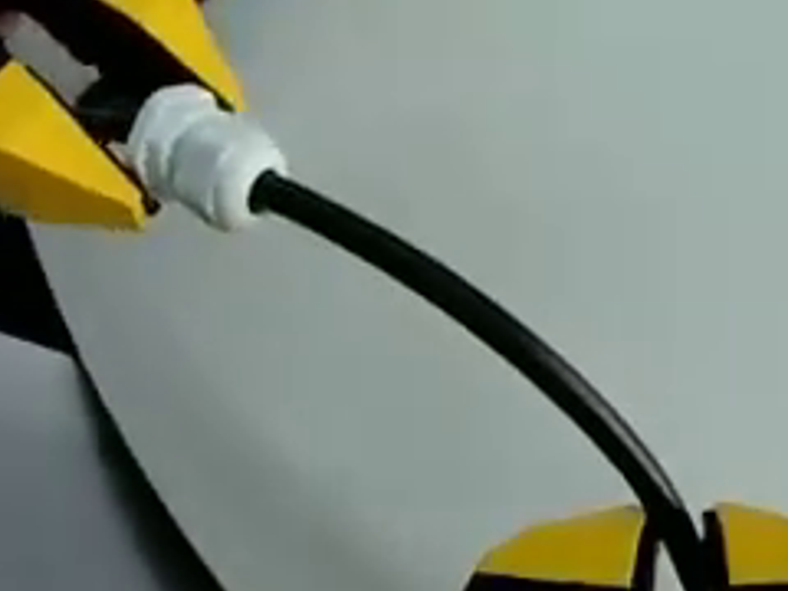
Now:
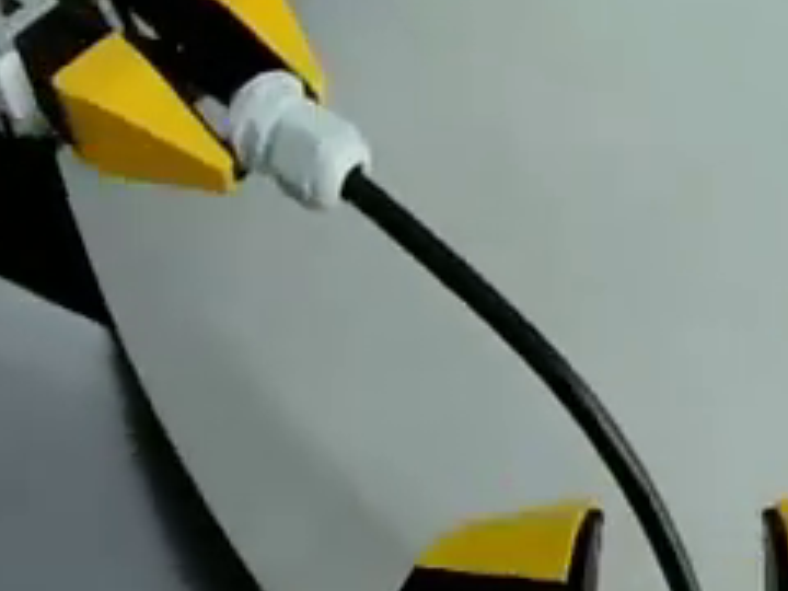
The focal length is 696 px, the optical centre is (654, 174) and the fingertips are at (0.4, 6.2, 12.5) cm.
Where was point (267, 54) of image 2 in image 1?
[175, 66]
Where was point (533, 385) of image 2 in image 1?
[505, 372]
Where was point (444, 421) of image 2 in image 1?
[419, 425]
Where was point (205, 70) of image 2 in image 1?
[110, 92]
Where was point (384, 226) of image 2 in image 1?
[318, 228]
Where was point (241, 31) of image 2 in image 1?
[147, 43]
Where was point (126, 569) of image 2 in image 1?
out of view
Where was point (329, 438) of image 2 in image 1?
[301, 453]
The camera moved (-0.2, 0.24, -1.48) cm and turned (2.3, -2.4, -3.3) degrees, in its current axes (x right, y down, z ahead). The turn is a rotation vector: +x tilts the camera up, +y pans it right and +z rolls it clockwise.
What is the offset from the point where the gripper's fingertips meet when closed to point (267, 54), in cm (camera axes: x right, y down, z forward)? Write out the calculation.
Same point in image 1: (175, 66)
Lens distortion: too large to triangulate
Depth by eye ~ 13.6 cm
Right of the camera ~ -8.6 cm
Down from the camera ~ -2.7 cm
From the fingertips = (right, down, depth) - fingertips = (-8.6, -2.7, 13.6) - (0.4, 6.2, 12.5) = (-9.0, -8.9, 1.1) cm
Is that point where the fingertips would close? no
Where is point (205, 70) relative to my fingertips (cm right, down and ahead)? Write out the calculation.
Same point in image 1: (110, 92)
Lens distortion: too large to triangulate
Depth by eye ~ 14.6 cm
Right of the camera ~ -11.2 cm
Down from the camera ~ -2.6 cm
From the fingertips = (right, down, depth) - fingertips = (-11.2, -2.6, 14.6) - (0.4, 6.2, 12.5) = (-11.6, -8.8, 2.1) cm
Is that point where the fingertips would close? no
